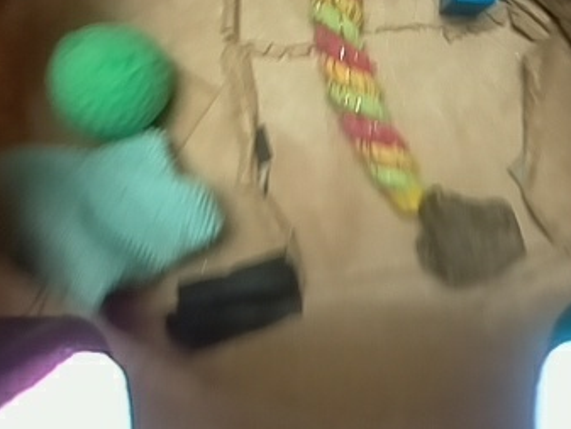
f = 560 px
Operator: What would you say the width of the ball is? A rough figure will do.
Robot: 4 centimeters
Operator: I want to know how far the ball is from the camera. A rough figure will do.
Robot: 19 centimeters
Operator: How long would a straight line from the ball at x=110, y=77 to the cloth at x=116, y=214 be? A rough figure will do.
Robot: 5 centimeters
